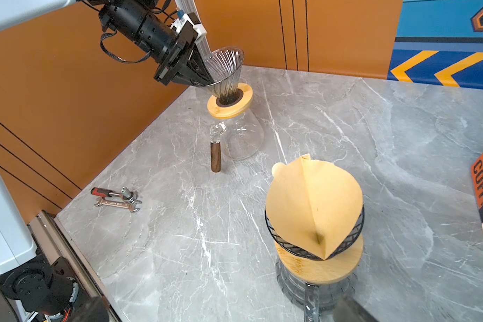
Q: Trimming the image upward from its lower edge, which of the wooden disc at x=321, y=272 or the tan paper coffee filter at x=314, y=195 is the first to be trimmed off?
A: The wooden disc
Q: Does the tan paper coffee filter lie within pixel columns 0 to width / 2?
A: No
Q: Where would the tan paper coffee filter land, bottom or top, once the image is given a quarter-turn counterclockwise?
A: Top
